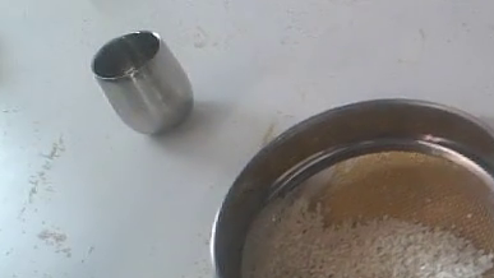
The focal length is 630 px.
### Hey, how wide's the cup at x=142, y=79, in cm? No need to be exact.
about 7 centimeters

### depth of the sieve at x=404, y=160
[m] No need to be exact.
about 0.47 meters

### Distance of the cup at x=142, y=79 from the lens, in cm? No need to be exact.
about 52 centimeters

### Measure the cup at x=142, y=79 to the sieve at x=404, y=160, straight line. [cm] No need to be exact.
about 23 centimeters

